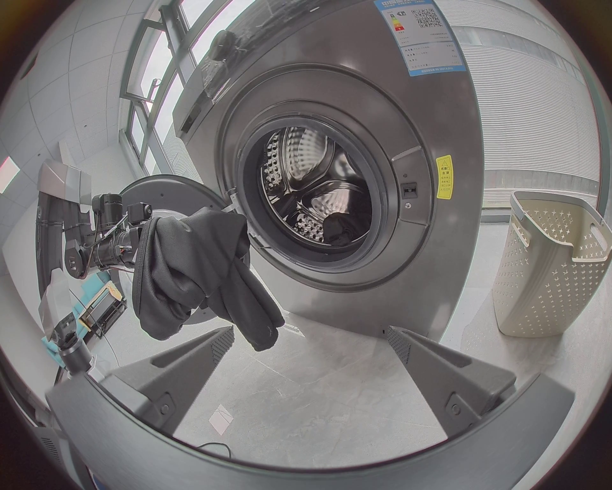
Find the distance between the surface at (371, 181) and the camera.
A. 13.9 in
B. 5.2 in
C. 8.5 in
C.

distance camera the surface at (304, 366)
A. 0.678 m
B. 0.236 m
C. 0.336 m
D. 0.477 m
D.

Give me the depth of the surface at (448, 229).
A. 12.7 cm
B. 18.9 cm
B.

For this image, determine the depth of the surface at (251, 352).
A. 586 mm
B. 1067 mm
A.

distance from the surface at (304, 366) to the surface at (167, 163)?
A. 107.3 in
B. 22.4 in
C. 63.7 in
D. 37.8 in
A.

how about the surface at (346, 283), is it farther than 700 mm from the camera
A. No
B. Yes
A.

